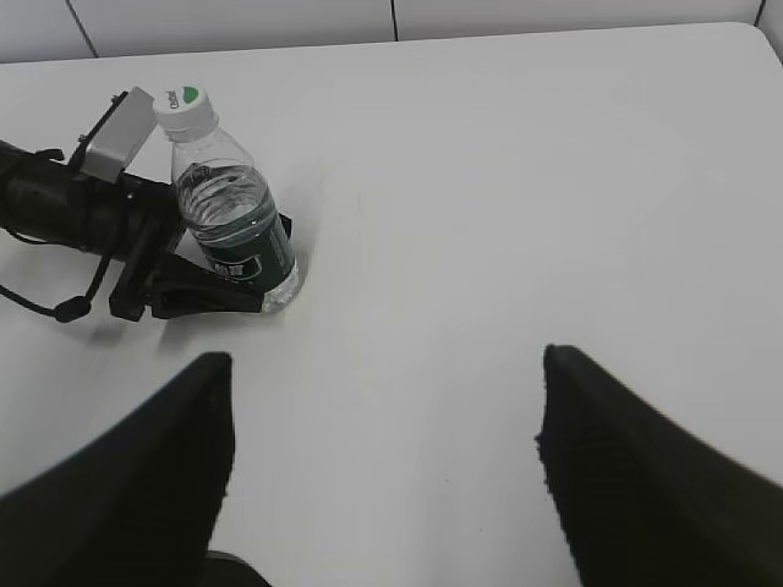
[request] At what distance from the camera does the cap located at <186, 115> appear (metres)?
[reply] I'd estimate 0.338 meters.
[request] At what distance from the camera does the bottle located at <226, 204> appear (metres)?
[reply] I'd estimate 0.382 meters.
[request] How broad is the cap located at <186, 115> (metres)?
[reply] Roughly 0.030 meters.
